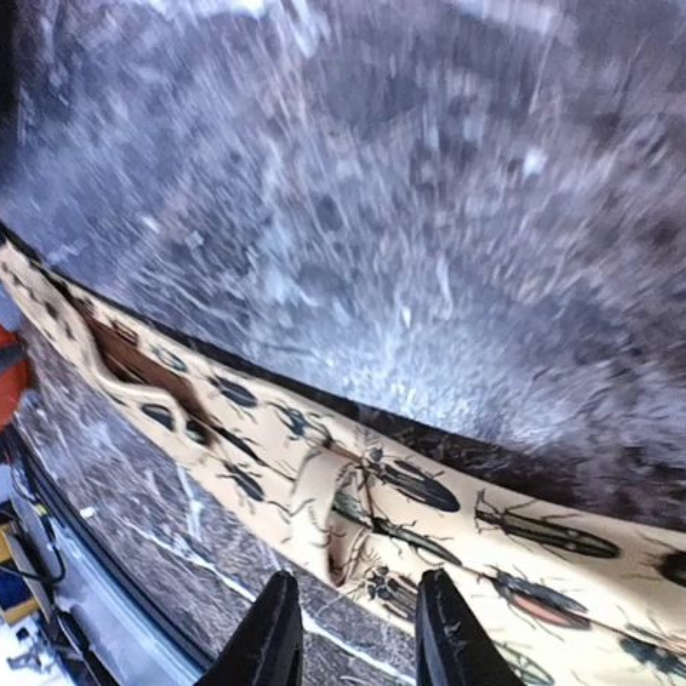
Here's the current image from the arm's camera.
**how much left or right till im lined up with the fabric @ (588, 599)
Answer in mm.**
53 to the right

